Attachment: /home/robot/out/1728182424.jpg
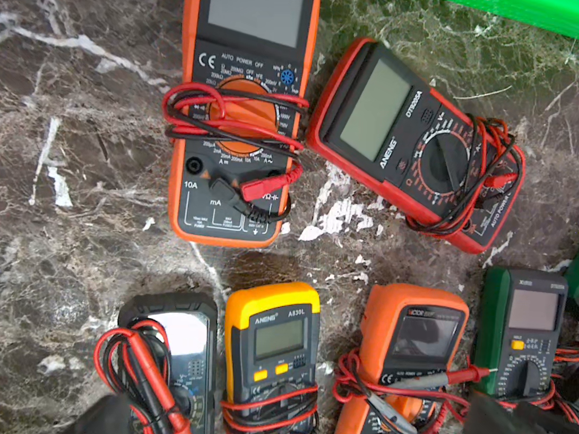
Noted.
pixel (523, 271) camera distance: 33.5 cm.
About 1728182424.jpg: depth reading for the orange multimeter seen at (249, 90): 21.9 cm.
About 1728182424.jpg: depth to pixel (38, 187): 23.2 cm.
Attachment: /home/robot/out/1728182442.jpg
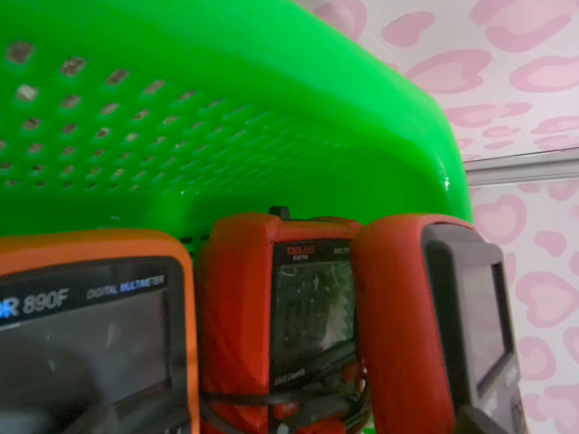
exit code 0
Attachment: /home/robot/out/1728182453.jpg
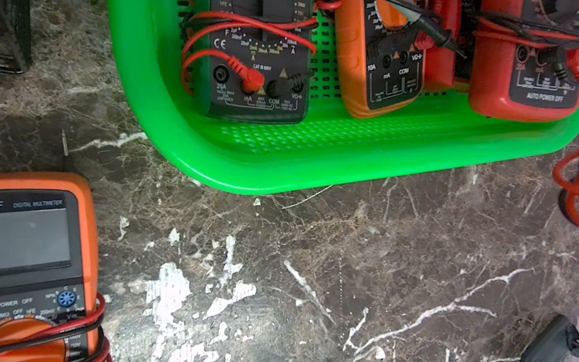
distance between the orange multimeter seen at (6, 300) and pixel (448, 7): 35.2 cm.
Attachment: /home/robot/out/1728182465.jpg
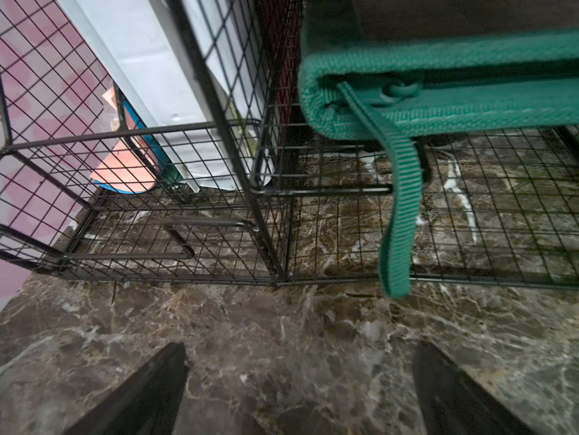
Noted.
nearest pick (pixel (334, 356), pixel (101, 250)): Pixel (334, 356).
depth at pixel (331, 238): 17.5 cm.
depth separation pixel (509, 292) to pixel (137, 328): 2.6 cm.
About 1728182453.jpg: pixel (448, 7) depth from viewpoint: 29.4 cm.
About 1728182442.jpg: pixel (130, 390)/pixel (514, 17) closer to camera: Pixel (130, 390).
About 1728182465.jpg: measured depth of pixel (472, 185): 17.9 cm.
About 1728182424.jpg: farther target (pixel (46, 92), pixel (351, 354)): Pixel (351, 354).
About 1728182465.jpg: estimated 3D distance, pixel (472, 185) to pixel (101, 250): 29.4 cm.
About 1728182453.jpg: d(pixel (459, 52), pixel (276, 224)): 19.1 cm.
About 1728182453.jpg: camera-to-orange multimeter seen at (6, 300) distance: 16.5 cm.
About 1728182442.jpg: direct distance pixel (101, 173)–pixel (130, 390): 6.3 cm.
